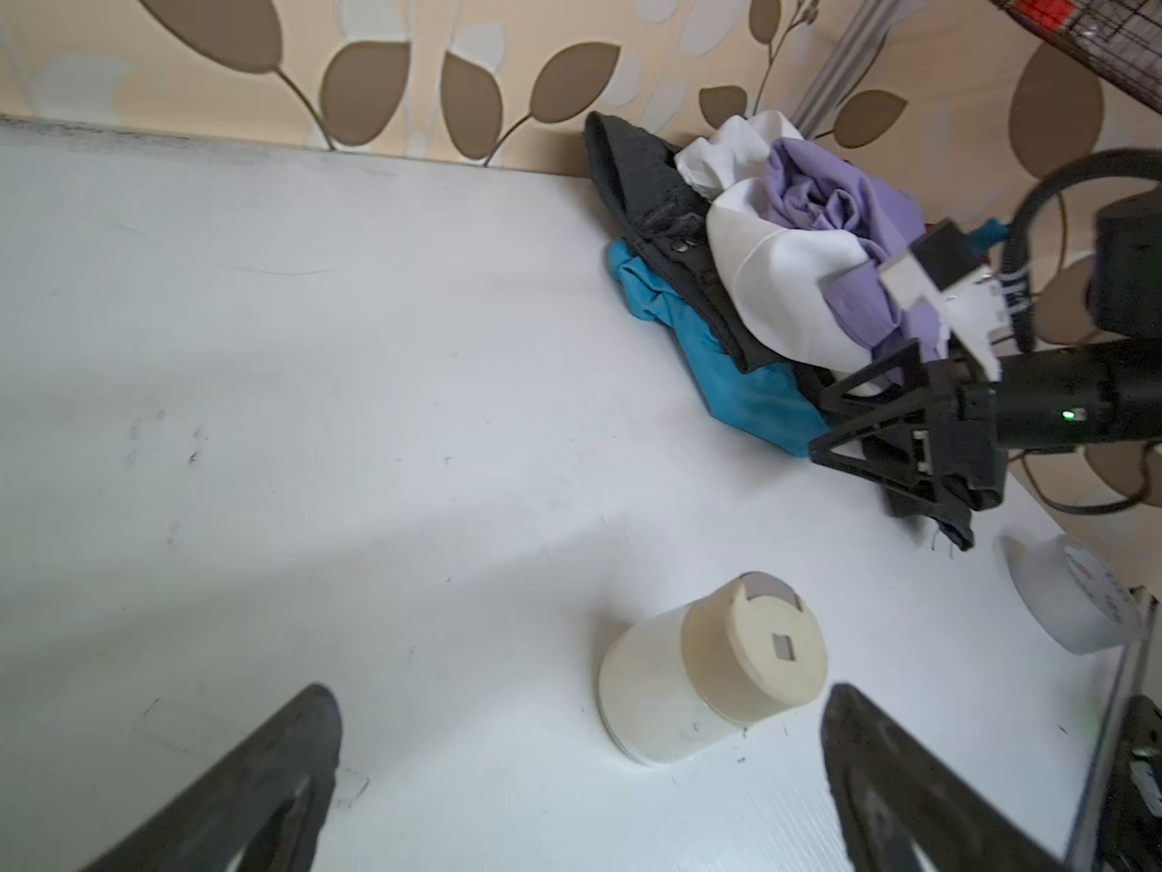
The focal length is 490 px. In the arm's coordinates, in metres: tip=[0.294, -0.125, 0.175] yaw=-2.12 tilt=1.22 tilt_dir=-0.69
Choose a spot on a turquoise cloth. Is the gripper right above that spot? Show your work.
Turquoise cloth: pixel (756, 401)
Where the gripper would land: (437, 814)
Gap right in the picture ≈ 0.238 m
Gap up in the picture ≈ 0.301 m
Picture right, in the arm's axes = (cos(yaw), sin(yaw)) = (cos(-2.12), sin(-2.12)) = (-0.522, -0.853)
Picture up, in the arm's axes = (-sin(yaw), cos(yaw)) = (0.853, -0.522)
Move = gap right × picture right + gap up × picture up = 0.238 × (-0.522, -0.853) + 0.301 × (0.853, -0.522) = (0.133, -0.360) m
Goal = tip + move = (0.294, -0.125) + (0.133, -0.360) = (0.427, -0.485) m
Length of the move = √(0.133² + (-0.360)²) = 0.384 m
Lined up (within 0.02 m)? 0.384 ≥ 0.02, so no
